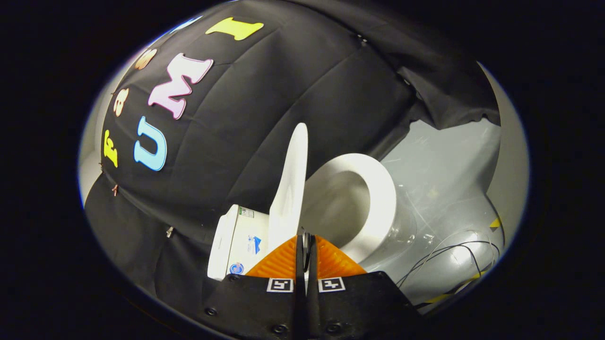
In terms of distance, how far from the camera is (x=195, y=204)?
794 millimetres

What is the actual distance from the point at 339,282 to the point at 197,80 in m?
0.83

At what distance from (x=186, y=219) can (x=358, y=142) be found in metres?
1.29

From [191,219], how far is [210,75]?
41.31 inches

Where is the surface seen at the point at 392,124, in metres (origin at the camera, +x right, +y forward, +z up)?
(0.488, 0.743, 0.337)

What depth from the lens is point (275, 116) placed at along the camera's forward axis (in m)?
0.62

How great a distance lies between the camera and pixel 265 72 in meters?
0.49

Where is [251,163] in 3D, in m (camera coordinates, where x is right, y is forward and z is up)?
(-0.269, 0.728, 0.074)

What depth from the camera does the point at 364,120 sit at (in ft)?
2.31

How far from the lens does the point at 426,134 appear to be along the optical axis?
66.6cm

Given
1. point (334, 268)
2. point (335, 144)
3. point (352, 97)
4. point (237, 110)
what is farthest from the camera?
point (335, 144)

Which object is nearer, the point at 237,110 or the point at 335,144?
the point at 237,110

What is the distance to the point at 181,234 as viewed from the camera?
2.758 ft

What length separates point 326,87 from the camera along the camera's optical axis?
57.4 cm

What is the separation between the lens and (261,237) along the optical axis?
51.7 cm

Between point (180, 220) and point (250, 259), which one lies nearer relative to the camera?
point (250, 259)

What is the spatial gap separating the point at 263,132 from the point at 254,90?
0.23 m

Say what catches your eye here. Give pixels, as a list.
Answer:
- floor (439,189)
- raised toilet lid (290,189)
- seat (378,198)
